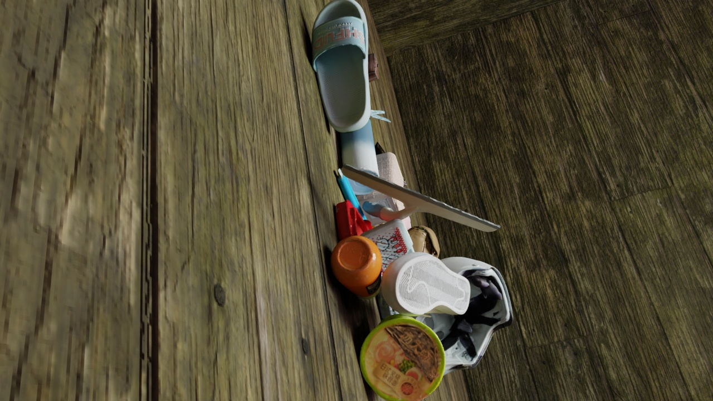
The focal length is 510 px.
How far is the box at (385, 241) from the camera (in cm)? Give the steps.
Opposite edges: (349, 201), (349, 290)
True size parallel to the image plane: about 14.3 cm
Apparent size = 290 - 201 = 89 px
Depth = focal length * true size / apparent size = 510 * 14.3 / 89 = 81.9 cm
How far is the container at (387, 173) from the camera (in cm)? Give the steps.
Opposite edges: (394, 153), (405, 227)
True size parallel to the image plane: about 14.3 cm
Apparent size = sqrt((405 - 394)^2 + (227 - 153)^2) = 75 px
Depth = focal length * true size / apparent size = 510 * 14.3 / 75 = 97.2 cm
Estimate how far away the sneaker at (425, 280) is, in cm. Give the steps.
Opposite edges: (380, 283), (470, 283)
True size parallel to the image plane: about 13.2 cm
Apparent size = 470 - 380 = 90 px
Depth = focal length * true size / apparent size = 510 * 13.2 / 90 = 74.8 cm
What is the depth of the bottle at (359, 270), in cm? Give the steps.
Opposite edges: (360, 235), (360, 297)
True size parallel to the image plane: about 8.5 cm
Apparent size = 297 - 235 = 62 px
Depth = focal length * true size / apparent size = 510 * 8.5 / 62 = 69.9 cm
